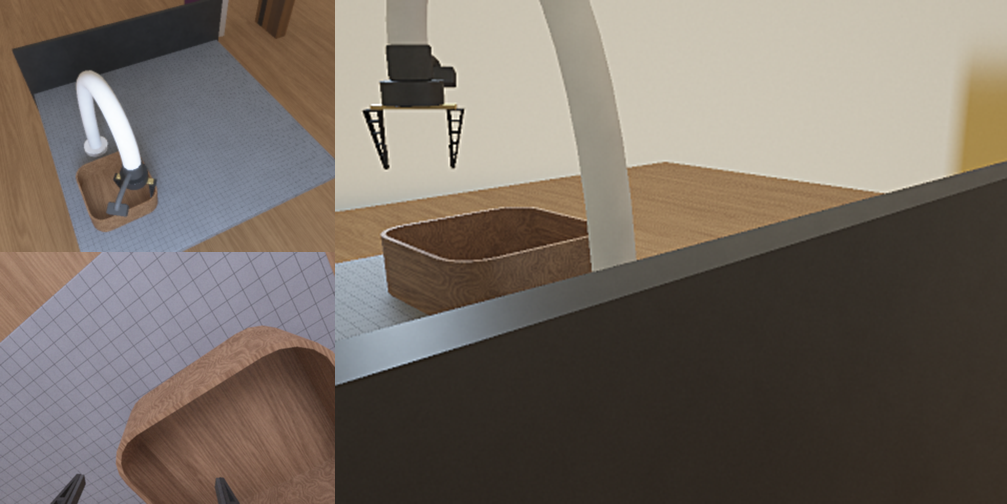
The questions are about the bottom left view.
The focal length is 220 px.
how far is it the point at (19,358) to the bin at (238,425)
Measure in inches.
About 11 in.

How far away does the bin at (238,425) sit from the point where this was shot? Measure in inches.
About 11 in.

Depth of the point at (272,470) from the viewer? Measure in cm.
About 31 cm.

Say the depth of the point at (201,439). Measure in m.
About 0.29 m.

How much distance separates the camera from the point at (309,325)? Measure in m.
About 0.24 m.

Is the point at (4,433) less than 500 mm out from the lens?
Yes.

